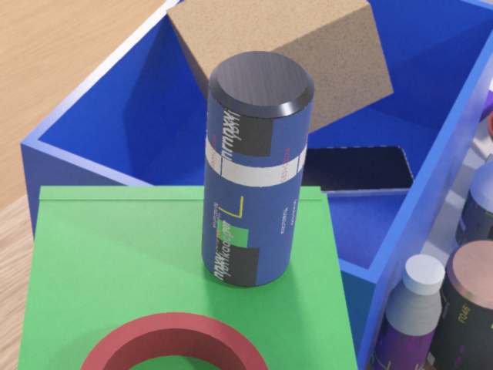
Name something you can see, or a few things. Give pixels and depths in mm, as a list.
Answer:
- can (253, 165): 465 mm
- bottle (410, 317): 720 mm

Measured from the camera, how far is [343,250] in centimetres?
89.7

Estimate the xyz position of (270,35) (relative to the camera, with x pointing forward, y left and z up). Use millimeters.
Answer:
(786, -21, 127)

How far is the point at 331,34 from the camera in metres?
0.778

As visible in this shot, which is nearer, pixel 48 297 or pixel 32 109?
pixel 48 297

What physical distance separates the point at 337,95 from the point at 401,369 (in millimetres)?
241

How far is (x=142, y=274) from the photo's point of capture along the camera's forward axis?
53.8 cm

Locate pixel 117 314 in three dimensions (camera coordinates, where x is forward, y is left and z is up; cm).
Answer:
(51.6, 7.2, -7.2)

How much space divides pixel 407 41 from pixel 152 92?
280 millimetres

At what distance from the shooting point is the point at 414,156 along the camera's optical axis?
100.4 cm

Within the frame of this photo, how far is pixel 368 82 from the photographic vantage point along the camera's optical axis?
0.819 metres

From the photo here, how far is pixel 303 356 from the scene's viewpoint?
50.4 cm

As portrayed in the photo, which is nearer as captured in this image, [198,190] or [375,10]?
[198,190]

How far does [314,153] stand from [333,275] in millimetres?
446

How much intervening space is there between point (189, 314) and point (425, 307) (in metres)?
0.283

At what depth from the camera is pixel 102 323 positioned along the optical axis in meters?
0.511

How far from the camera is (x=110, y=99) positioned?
830 mm

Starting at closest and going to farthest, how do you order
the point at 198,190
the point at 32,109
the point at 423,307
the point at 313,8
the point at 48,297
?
the point at 48,297
the point at 198,190
the point at 423,307
the point at 313,8
the point at 32,109
